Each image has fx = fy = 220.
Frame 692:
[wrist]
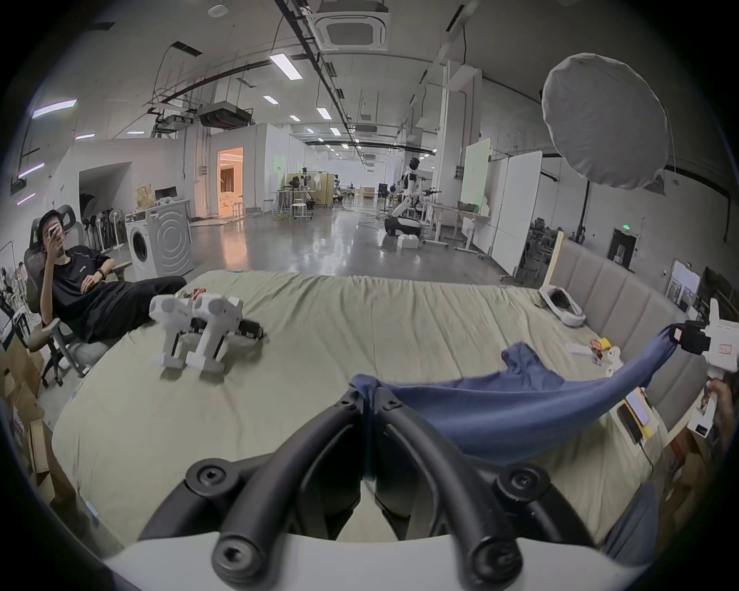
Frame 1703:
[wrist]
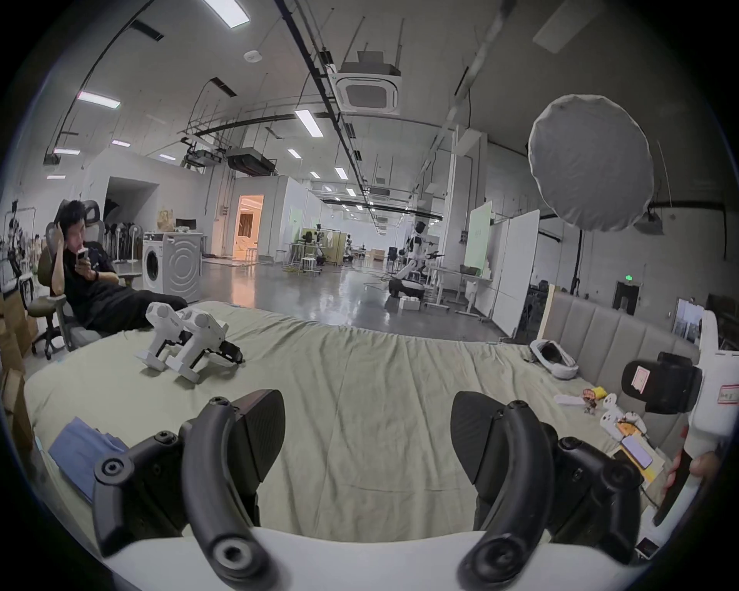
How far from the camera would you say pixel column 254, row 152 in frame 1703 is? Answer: About 4.80 m.
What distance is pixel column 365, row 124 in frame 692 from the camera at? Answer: That's 5.74 m.
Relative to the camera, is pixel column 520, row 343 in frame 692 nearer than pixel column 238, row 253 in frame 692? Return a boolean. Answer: True
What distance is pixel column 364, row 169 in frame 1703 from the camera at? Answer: Pixel column 364, row 169 in frame 1703 sits about 6.89 m away.
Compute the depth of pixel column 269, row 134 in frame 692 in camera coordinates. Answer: I'd estimate 4.89 m.
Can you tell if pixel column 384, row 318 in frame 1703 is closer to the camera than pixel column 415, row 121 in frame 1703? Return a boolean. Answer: True
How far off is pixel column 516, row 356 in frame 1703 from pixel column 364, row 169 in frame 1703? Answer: roughly 7.71 m
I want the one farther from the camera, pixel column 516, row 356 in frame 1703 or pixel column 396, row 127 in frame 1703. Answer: I'd go with pixel column 396, row 127 in frame 1703.
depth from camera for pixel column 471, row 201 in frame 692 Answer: Estimated at 3.56 m.
